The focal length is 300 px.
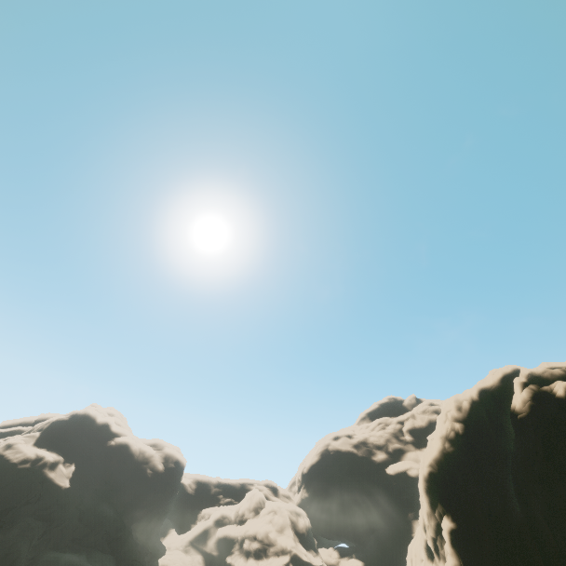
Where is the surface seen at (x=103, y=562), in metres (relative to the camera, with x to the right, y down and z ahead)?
(-30.23, 47.25, 49.35)

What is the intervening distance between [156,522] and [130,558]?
29.4 ft

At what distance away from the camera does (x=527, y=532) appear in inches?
943

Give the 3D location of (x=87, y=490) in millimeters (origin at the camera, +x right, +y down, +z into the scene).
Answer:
(-37414, 39648, 56018)

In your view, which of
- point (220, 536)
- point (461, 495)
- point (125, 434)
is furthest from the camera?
point (220, 536)

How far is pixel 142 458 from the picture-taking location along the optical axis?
6900cm

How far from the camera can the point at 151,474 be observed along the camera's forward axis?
65942mm

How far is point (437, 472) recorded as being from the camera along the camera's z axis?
94.2 ft

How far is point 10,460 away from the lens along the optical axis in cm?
4914

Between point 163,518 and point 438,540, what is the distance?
6170cm

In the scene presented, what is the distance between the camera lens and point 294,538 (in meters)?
71.5

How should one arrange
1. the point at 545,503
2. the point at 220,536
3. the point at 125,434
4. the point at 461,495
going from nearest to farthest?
the point at 545,503 < the point at 461,495 < the point at 125,434 < the point at 220,536

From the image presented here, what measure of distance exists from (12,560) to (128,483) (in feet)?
77.3

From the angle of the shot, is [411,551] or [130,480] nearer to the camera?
[411,551]

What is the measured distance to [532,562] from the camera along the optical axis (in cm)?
2328

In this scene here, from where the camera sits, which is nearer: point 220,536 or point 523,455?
point 523,455

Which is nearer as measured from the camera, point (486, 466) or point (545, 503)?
point (545, 503)

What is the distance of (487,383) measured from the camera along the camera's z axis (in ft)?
99.0

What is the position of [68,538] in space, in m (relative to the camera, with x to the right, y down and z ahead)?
(-36.75, 43.84, 50.13)

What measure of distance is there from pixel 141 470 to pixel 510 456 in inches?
2778

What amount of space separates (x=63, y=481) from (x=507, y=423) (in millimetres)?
67812

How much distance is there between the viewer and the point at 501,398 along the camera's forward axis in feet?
94.1

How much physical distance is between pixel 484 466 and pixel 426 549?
12.5m
